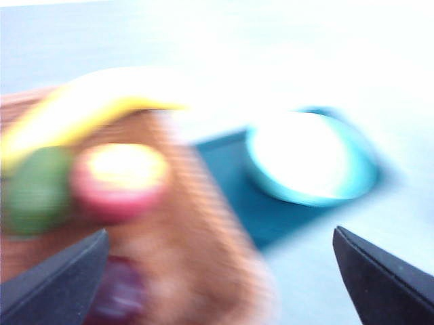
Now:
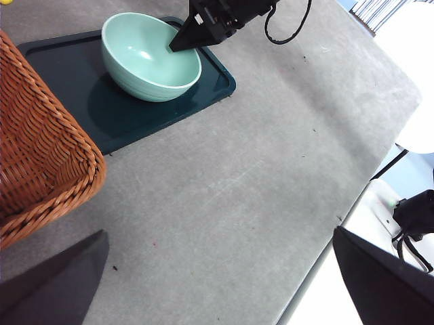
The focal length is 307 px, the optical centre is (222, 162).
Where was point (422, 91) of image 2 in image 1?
out of view
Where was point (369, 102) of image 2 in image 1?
out of view
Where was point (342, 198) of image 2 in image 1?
out of view
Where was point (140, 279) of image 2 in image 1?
out of view
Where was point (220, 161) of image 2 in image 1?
hidden
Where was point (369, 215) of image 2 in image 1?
out of view
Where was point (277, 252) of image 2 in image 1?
out of view
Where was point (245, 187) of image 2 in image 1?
hidden
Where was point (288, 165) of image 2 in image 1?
out of view
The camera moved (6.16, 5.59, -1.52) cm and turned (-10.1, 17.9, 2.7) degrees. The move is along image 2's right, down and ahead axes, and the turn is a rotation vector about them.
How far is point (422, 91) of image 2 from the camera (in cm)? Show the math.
Match in image 1: out of view, so can't triangulate
Depth by eye ≈ 85.3 cm
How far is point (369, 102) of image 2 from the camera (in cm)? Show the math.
Match in image 1: out of view, so can't triangulate
Depth by eye ≈ 68.0 cm
